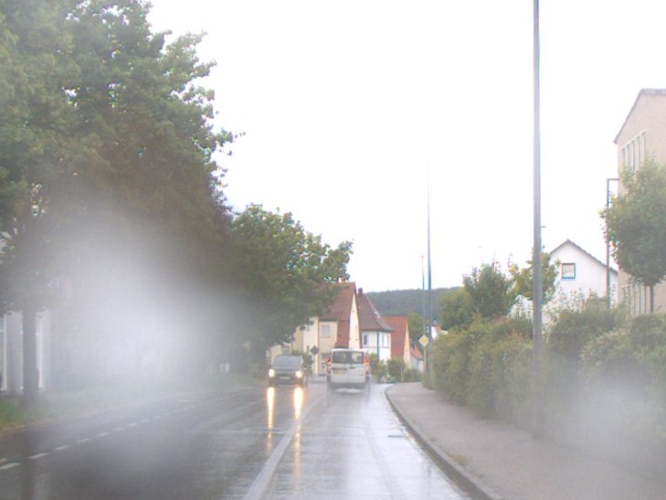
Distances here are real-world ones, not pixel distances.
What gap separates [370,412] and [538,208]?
1468 inches

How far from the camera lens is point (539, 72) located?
2576cm

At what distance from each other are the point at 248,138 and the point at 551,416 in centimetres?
1554

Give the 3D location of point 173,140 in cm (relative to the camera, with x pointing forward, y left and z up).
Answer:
(3516, 378, 246)

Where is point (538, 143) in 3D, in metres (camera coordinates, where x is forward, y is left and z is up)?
(25.65, -3.55, 1.74)

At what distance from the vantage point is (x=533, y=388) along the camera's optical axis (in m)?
28.0

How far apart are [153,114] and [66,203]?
2.96 metres

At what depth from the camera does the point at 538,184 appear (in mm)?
25614

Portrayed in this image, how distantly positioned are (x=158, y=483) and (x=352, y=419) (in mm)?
12458

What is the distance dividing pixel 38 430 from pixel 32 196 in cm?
519

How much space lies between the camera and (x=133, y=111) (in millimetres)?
34873

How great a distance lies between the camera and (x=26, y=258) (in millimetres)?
34321

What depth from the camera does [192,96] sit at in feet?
124

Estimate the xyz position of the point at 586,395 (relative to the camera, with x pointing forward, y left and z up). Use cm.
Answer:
(2173, -375, -205)

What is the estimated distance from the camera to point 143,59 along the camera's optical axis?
35.7 metres

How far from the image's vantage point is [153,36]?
120ft

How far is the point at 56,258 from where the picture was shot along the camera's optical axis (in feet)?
112
